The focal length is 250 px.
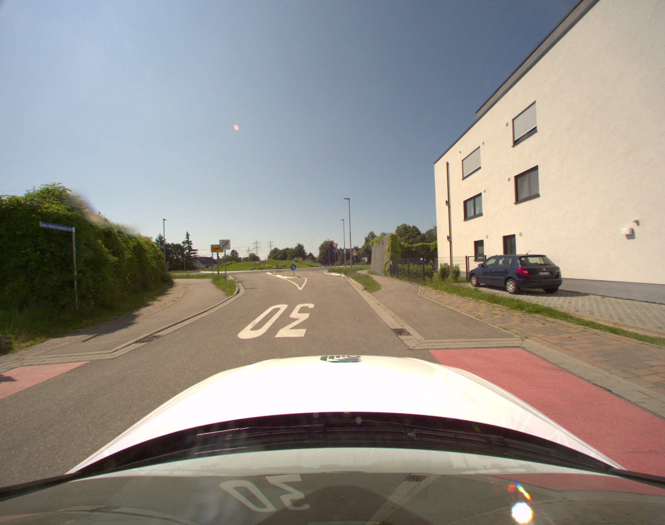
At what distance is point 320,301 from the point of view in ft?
31.9

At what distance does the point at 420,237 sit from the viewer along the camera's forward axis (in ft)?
230

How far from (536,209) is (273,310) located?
39.5 feet

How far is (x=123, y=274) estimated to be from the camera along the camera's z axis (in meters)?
11.7

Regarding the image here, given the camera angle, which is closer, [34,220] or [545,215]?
[34,220]

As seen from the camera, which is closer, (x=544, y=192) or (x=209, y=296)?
(x=544, y=192)

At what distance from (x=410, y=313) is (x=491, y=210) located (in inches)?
426

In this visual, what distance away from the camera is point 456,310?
24.1 feet

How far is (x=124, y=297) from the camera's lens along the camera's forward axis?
10626mm

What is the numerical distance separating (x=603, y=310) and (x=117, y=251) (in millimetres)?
17831

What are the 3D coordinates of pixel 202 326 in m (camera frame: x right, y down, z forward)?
(-3.49, 1.68, 6.43)

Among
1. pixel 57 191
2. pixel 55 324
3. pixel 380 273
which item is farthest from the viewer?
pixel 380 273

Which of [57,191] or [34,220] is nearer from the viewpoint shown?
[34,220]

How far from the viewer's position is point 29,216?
24.4ft

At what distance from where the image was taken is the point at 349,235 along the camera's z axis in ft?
87.4

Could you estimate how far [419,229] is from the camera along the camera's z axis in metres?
72.6

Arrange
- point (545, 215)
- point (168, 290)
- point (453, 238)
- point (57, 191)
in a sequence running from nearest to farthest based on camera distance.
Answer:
point (57, 191), point (545, 215), point (168, 290), point (453, 238)

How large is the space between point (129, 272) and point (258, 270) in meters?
29.0

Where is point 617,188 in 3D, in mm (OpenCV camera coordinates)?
(8939, -2287, 7936)

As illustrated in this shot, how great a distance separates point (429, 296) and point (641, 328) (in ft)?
17.7

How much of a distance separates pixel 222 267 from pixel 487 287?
47794mm

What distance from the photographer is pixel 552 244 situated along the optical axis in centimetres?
1040

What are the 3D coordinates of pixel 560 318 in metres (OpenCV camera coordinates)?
(5.10, 1.30, 5.67)
